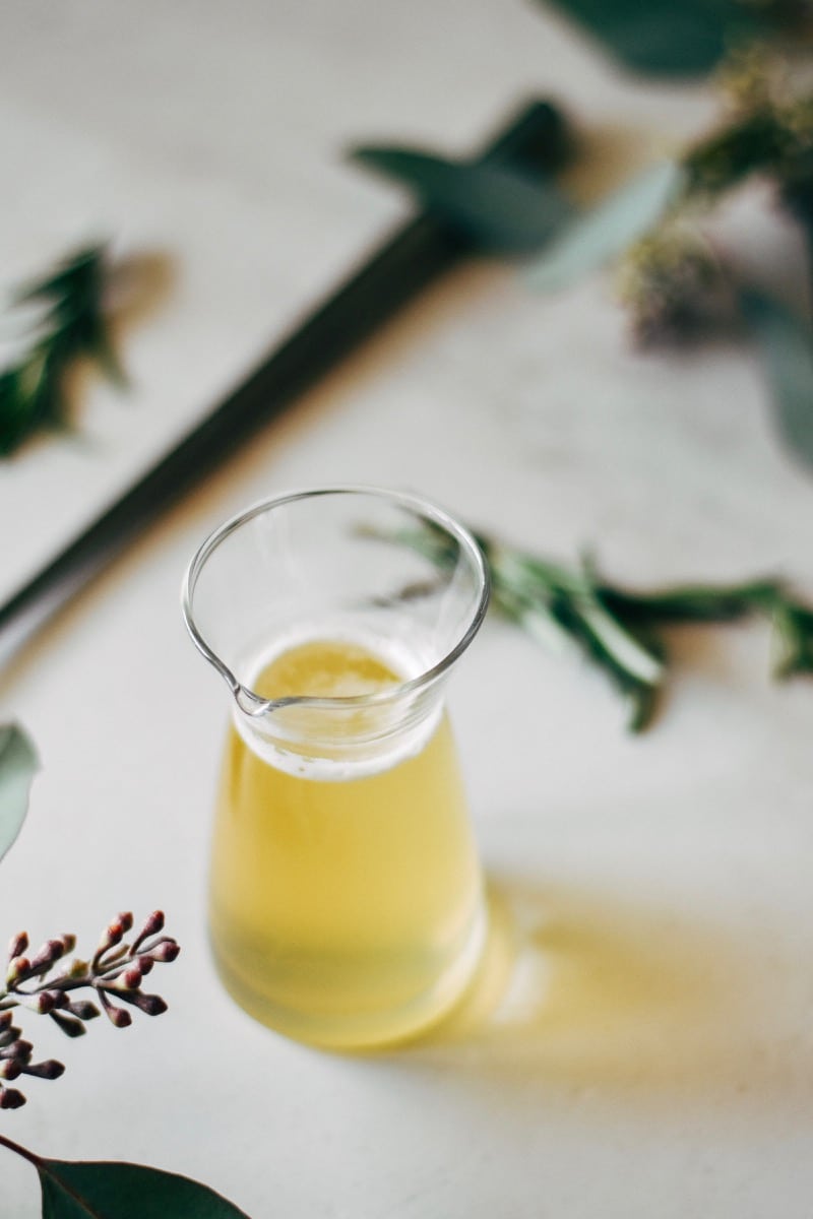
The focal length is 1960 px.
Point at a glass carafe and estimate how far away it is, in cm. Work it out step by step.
Pixel: (340, 761)
Opposite edges: (335, 488), (350, 1043)
Size in pixels = sqrt((350 - 335)^2 + (1043 - 488)^2) = 555 px
True size: about 10.6 cm
Depth = focal length * true size / size in pixels = 1960 * 10.6 / 555 = 37.4 cm
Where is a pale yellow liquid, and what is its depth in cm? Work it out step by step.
Pixel: (342, 878)
Opposite edges: (324, 640), (358, 1046)
Size in pixels = sqrt((358 - 324)^2 + (1046 - 640)^2) = 407 px
True size: about 7.7 cm
Depth = focal length * true size / size in pixels = 1960 * 7.7 / 407 = 37.1 cm
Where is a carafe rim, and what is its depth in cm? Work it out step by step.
Pixel: (337, 702)
Opposite edges: (187, 627), (487, 573)
Size in pixels = sqrt((487 - 187)^2 + (627 - 573)^2) = 305 px
True size: about 5.4 cm
Depth = focal length * true size / size in pixels = 1960 * 5.4 / 305 = 34.7 cm
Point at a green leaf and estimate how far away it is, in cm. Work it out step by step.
Pixel: (476, 197)
Opposite edges: (354, 151), (556, 227)
Size in pixels = sqrt((556 - 354)^2 + (227 - 151)^2) = 216 px
True size: about 6.3 cm
Depth = focal length * true size / size in pixels = 1960 * 6.3 / 216 = 57.2 cm
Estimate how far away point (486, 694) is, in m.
0.455
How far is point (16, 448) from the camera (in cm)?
50.8
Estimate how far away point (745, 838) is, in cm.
42.6
